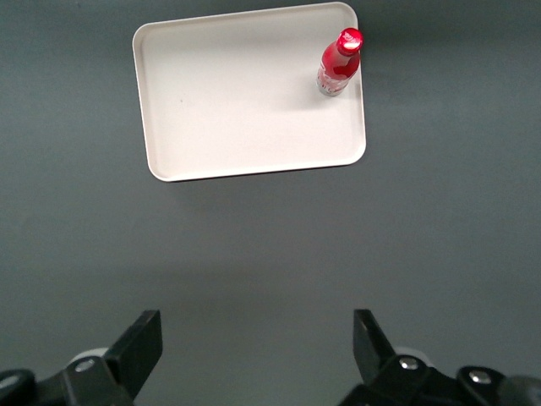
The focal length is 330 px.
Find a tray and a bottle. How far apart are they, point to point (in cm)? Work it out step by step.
Tray: pixel (237, 101), depth ~ 53.5 cm
Bottle: pixel (337, 63), depth ~ 41.4 cm
Gap in the image plane ~ 14.3 cm
Depth gap = 53.5 - 41.4 = 12.1 cm
Total distance = sqrt(gap in the image plane**2 + depth gap**2) = sqrt(14.3**2 + 12.1**2) = 18.7 cm
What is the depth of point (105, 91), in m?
0.532
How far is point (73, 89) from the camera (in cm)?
53.2
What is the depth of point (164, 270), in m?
0.563
